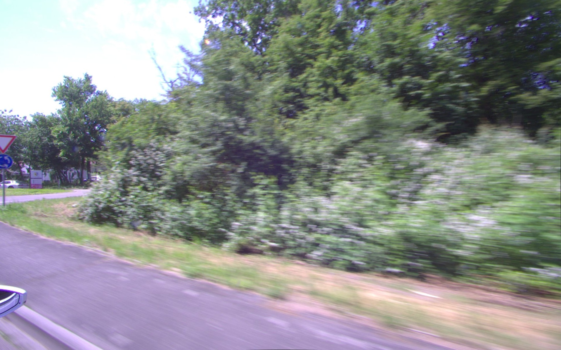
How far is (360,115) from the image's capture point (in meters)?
9.23

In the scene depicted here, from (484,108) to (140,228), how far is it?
1666cm

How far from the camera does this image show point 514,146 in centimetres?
919

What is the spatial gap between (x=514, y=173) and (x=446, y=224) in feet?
6.43

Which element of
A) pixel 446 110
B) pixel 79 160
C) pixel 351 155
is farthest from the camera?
pixel 79 160

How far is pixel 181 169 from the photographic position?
9.85 meters

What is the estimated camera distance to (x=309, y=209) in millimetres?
7280

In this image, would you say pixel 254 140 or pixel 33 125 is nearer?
pixel 254 140

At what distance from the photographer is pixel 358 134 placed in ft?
29.1

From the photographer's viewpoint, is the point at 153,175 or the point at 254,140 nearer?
the point at 254,140

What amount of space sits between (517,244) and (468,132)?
422 inches

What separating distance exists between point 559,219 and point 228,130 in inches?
342

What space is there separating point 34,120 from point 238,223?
2010 inches

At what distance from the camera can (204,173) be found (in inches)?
355

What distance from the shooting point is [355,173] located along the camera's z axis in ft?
27.1

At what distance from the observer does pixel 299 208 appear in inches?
286

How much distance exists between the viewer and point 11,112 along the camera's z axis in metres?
40.9

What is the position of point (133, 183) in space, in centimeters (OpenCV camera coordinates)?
(-563, 10, 1095)

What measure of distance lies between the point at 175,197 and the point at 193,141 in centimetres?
218

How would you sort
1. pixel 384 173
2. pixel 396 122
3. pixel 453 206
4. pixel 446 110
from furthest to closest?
pixel 446 110
pixel 396 122
pixel 384 173
pixel 453 206

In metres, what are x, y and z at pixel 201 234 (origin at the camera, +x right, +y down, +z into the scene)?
(-2.41, 1.58, 8.68)

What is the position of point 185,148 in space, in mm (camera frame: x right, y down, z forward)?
(-3096, -1011, 9314)

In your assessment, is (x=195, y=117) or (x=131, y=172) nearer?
(x=195, y=117)
